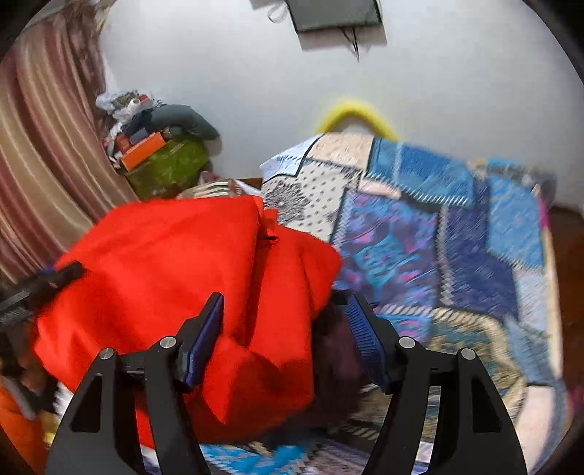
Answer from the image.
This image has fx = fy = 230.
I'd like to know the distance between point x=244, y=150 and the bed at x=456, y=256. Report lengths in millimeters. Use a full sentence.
The estimated distance from the bed at x=456, y=256 to point x=244, y=150 is 1300 mm.
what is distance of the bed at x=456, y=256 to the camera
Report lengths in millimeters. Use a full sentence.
The bed at x=456, y=256 is at a depth of 286 mm.
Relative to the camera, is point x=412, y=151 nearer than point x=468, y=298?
no
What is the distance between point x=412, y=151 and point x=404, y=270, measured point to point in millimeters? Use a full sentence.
The straight-line distance between point x=412, y=151 and point x=404, y=270 is 320 mm.
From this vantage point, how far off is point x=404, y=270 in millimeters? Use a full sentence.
Seen from the camera, point x=404, y=270 lies at a depth of 274 mm.
